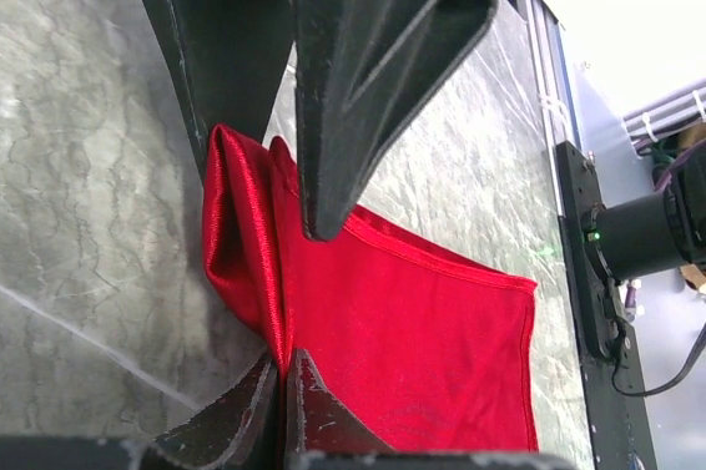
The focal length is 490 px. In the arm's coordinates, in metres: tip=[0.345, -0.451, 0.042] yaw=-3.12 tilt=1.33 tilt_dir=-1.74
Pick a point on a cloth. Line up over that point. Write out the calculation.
Cloth: pixel (413, 330)
Where the gripper would land: (244, 373)
Error right in the picture ≈ 0.086 m
Error up in the picture ≈ 0.034 m
Picture right, in the arm's axes = (cos(yaw), sin(yaw)) = (cos(-3.12), sin(-3.12)) = (-1.000, -0.022)
Picture up, in the arm's axes = (-sin(yaw), cos(yaw)) = (0.022, -1.000)
Move = error right × picture right + error up × picture up = 0.086 × (-1.000, -0.022) + 0.034 × (0.022, -1.000) = (-0.085, -0.036) m
Goal = tip + move = (0.345, -0.451) + (-0.085, -0.036) = (0.260, -0.487) m
Length of the move = √((-0.085)² + (-0.036)²) = 0.092 m
Lined up to begin with (within 0.02 m)? 0.092 ≥ 0.02, so no
